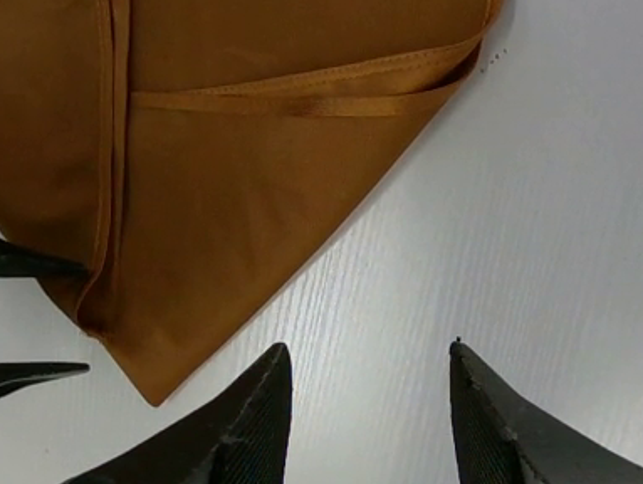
What is the distance between the camera and the spot at (185,338)?
A: 6.8 inches
B: 14.0 inches
=> B
What is the distance between the camera and the spot at (430,155)?
A: 11.8 inches
B: 17.3 inches
=> A
What is the distance between the camera and the spot at (140,153)?
A: 2.3 inches
B: 4.2 inches
C: 7.7 inches
D: 14.0 inches
=> D
